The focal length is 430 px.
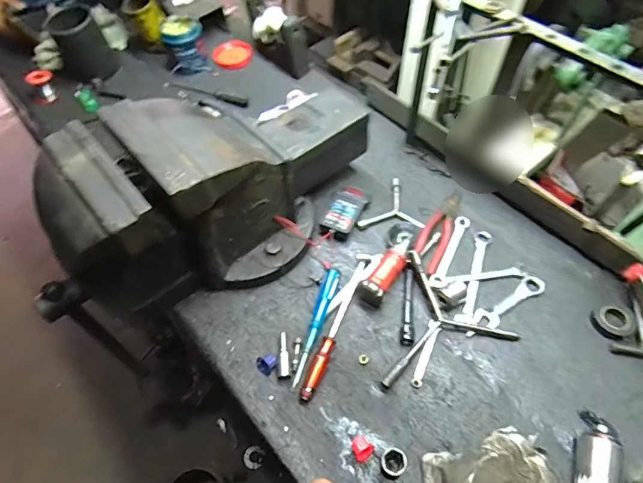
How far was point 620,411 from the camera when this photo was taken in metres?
0.594

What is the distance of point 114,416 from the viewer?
55.94 inches

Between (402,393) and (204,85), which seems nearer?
(402,393)

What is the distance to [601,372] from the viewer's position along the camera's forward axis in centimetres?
62.7

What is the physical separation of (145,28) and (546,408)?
1.125m

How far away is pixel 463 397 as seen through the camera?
61.3cm

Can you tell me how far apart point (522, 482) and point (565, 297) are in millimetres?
307

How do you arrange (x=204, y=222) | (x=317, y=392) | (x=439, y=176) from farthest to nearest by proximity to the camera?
1. (x=439, y=176)
2. (x=317, y=392)
3. (x=204, y=222)

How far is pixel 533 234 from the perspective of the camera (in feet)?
2.527

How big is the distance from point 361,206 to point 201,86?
1.688ft

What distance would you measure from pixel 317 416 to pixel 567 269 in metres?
0.475

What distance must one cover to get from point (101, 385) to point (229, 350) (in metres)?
1.087

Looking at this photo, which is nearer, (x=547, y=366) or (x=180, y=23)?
(x=547, y=366)

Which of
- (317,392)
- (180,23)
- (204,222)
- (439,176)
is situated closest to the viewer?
(204,222)

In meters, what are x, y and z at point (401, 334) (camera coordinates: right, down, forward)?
(0.122, 0.141, 0.655)

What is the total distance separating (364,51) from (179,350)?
1.113 meters

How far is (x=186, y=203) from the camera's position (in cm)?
50.8

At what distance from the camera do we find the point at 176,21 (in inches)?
38.99

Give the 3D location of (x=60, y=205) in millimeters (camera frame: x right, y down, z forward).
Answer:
(-312, -43, 515)

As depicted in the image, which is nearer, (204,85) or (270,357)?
(270,357)

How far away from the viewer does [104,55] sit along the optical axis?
1.032 m

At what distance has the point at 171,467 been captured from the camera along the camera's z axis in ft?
4.379

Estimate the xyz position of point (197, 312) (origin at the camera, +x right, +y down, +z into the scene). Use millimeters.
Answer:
(-201, 114, 696)
